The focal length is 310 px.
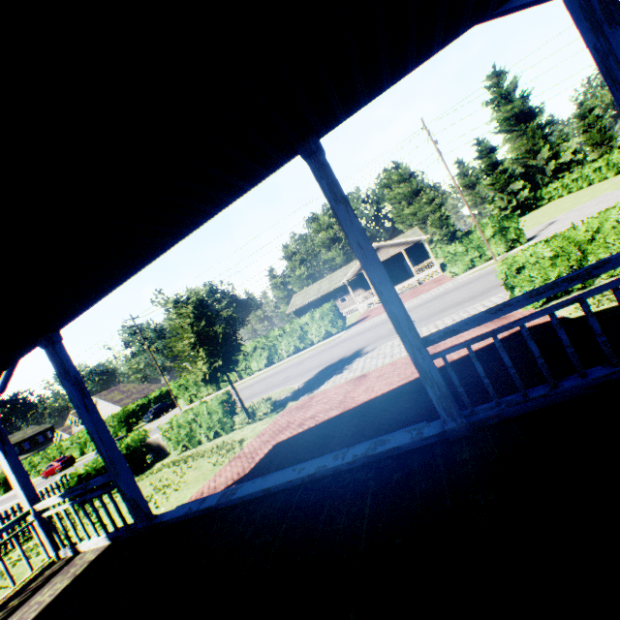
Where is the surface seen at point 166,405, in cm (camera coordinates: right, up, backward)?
(-1978, -1312, -4262)

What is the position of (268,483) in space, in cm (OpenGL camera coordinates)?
(-56, -236, -420)

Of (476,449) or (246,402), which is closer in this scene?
(476,449)

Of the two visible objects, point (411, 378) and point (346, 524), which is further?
point (411, 378)

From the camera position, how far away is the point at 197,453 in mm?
12477

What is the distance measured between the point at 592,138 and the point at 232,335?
208 ft

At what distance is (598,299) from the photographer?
7898 mm

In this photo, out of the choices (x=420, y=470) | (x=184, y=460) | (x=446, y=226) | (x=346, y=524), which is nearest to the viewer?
(x=346, y=524)

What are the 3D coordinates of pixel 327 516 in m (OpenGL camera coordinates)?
(0.18, -2.06, -3.09)

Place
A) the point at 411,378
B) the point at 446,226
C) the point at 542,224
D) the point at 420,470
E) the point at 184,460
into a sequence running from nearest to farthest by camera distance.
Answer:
the point at 420,470 → the point at 411,378 → the point at 184,460 → the point at 542,224 → the point at 446,226

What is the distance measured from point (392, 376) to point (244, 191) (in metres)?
8.16

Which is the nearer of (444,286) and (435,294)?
(435,294)

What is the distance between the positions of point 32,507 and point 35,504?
0.06m

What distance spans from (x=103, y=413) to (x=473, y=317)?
219 feet

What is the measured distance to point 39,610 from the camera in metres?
4.24

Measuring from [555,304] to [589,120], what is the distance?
65.0 m

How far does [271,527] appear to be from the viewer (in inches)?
133

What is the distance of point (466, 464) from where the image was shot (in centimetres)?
282

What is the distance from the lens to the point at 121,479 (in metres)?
4.87

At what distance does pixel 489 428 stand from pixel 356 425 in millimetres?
4420

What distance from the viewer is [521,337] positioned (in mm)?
7707

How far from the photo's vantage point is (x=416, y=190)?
7700 centimetres

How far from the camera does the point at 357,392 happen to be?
10211 mm
